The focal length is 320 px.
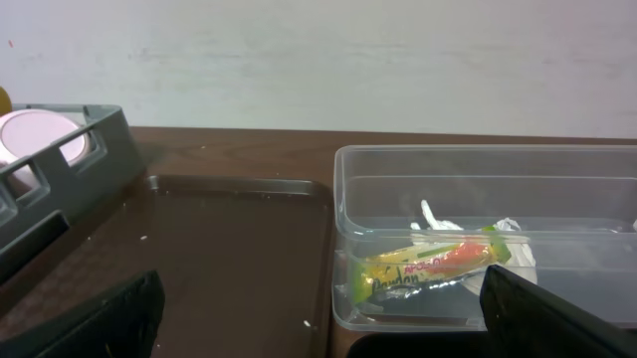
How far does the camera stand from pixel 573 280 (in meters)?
0.300

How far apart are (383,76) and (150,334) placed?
55.1 cm

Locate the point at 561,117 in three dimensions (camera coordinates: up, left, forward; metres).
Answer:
(0.106, -0.434, 0.563)

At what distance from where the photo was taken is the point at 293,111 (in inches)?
24.45

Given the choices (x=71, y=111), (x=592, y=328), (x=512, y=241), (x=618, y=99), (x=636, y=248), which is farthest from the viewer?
(x=618, y=99)

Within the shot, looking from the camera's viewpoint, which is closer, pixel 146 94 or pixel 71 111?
pixel 71 111

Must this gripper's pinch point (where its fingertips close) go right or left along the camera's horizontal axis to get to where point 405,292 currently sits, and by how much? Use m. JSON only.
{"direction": "right", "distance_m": 0.075}

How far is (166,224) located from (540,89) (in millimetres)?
620

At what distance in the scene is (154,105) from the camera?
651 millimetres

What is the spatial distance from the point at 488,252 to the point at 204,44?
0.551 meters

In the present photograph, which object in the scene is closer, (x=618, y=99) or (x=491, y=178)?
(x=491, y=178)

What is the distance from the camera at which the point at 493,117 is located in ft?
1.898

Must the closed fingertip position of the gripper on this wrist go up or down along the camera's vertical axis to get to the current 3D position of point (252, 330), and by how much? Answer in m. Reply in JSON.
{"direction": "down", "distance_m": 0.091}

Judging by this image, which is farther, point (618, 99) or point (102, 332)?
point (618, 99)

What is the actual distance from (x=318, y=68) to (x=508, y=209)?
0.380 metres

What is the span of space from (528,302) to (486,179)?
286 mm

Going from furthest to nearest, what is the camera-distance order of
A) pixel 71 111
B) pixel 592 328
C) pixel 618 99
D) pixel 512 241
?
pixel 618 99
pixel 71 111
pixel 512 241
pixel 592 328

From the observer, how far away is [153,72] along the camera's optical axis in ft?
2.017

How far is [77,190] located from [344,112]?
431 mm

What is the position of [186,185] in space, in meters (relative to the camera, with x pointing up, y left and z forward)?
(-0.011, 0.184, 0.460)

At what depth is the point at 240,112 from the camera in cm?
63.5

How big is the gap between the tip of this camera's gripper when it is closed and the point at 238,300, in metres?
0.222

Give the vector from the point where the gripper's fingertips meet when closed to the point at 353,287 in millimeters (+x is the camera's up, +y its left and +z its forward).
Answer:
(-62, -34, 188)

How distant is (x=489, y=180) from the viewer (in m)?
0.331

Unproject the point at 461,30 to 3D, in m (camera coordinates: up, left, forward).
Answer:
(0.237, -0.234, 0.515)

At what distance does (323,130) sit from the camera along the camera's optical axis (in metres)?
0.630

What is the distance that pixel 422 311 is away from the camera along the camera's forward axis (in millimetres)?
266
